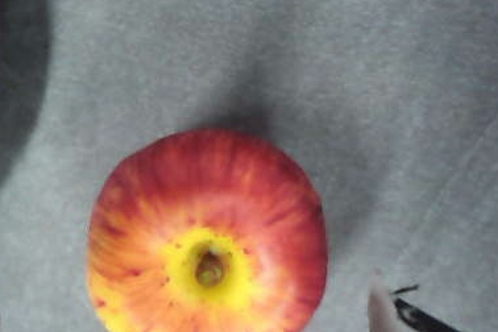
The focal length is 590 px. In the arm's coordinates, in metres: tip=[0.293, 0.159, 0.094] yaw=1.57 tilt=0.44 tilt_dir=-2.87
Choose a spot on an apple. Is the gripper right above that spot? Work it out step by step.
Apple: at (208, 247)
Where the gripper would land: (198, 292)
Gap right in the picture ≈ 0.003 m
Gap up in the picture ≈ 0.012 m
Picture right, in the arm's axes = (cos(yaw), sin(yaw)) = (cos(1.57), sin(1.57)) = (0.001, 1.000)
Picture up, in the arm's axes = (-sin(yaw), cos(yaw)) = (-1.000, 0.001)
Move = gap right * picture right + gap up * picture up = 0.003 * (0.001, 1.000) + 0.012 * (-1.000, 0.001) = (-0.012, 0.003) m
Target = tip + move = (0.293, 0.159) + (-0.012, 0.003) = (0.281, 0.162) m
Distance to move = sqrt((-0.012)^2 + 0.003^2) = 0.012 m
Lined up (within 0.02 m)? 0.012 < 0.02, so yes
